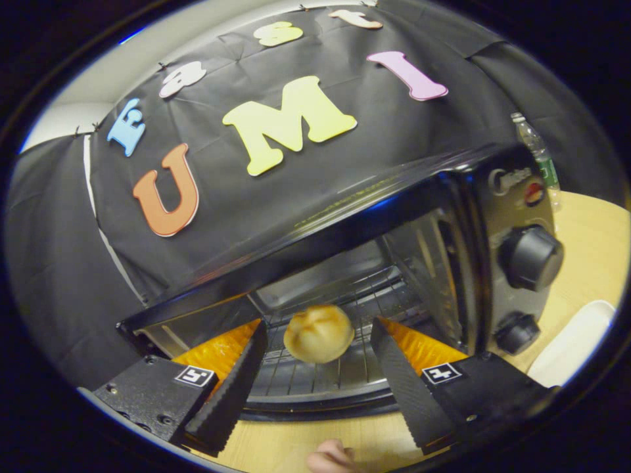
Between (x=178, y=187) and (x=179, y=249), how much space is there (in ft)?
0.793

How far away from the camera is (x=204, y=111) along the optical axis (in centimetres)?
52.9

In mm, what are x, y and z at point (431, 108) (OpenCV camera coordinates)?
(357, -454, 459)

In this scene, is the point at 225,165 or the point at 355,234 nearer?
the point at 355,234

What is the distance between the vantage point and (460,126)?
1.497 ft

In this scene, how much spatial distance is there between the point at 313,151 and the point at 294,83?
0.301 meters

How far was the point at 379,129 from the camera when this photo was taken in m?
0.504

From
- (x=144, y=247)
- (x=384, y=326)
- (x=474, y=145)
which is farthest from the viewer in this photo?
(x=144, y=247)

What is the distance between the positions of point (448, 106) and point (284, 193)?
63.1cm

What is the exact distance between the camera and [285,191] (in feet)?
1.853

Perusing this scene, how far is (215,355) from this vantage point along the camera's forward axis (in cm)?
9.1

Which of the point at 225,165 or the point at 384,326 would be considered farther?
the point at 225,165

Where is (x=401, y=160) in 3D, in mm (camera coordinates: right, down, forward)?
(236, -238, 513)

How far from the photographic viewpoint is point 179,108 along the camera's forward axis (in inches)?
20.44

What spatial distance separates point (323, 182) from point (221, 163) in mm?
320

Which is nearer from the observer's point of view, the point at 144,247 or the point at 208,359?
the point at 208,359

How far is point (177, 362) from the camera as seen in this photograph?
0.067 m

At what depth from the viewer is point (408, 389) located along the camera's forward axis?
6.3 centimetres

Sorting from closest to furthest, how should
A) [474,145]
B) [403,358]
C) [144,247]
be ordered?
[403,358]
[474,145]
[144,247]

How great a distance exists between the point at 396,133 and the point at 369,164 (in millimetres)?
141

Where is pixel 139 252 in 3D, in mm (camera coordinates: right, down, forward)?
(-738, 70, 648)

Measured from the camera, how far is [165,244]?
0.629 meters

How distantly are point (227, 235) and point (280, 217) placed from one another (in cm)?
18.1
